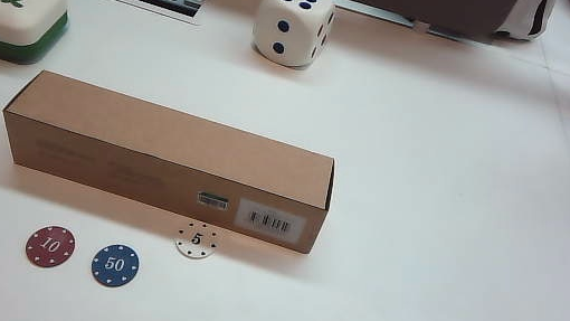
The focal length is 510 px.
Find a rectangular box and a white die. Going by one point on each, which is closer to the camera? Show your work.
Rectangular box: pixel (169, 161), depth ~ 43.4 cm
White die: pixel (295, 24), depth ~ 61.8 cm
Comparison: 43.4 < 61.8
Closer to the camera: rectangular box
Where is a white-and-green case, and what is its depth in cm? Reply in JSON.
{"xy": [15, 17], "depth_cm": 54.3}
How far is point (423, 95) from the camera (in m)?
0.674
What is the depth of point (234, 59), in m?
0.656
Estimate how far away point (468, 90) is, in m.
0.700
